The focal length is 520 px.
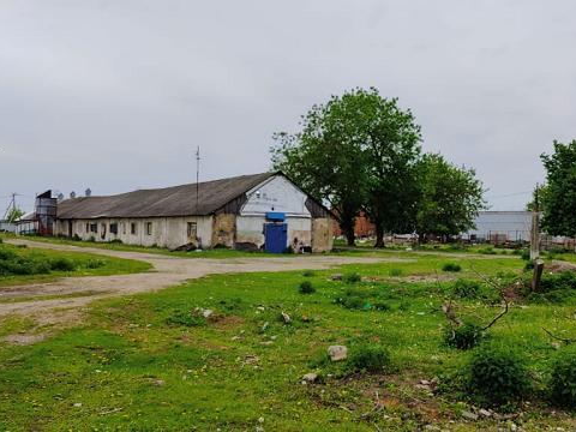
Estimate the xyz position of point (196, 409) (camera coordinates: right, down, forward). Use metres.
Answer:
(-1.03, 2.22, 6.21)

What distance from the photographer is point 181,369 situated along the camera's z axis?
799 centimetres

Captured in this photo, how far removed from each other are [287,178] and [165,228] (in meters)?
9.53

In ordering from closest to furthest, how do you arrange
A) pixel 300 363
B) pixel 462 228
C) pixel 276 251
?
pixel 300 363 → pixel 276 251 → pixel 462 228

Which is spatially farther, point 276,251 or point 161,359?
point 276,251

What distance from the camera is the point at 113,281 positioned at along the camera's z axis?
671 inches

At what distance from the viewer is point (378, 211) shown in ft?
153

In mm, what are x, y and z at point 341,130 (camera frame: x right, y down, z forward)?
(4430, -7044, 42735)

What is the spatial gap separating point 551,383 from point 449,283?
31.0 feet

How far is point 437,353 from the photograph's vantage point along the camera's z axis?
8.43 metres

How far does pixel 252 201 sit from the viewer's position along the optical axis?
117ft

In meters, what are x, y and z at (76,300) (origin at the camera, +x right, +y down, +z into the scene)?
(-4.87, 1.98, 13.02)

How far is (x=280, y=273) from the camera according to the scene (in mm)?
20704

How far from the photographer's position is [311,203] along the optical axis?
128 feet

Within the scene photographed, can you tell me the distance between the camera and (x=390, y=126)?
144 feet

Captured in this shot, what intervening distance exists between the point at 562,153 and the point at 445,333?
122 ft

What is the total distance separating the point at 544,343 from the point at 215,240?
27035 mm

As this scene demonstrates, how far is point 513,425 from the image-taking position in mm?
5588

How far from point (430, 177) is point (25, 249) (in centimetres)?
3805

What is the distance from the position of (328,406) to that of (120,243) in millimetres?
41151

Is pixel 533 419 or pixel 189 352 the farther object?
pixel 189 352

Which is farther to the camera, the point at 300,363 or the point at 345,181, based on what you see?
the point at 345,181

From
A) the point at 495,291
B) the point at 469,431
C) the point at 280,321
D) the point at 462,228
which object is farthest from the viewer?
the point at 462,228
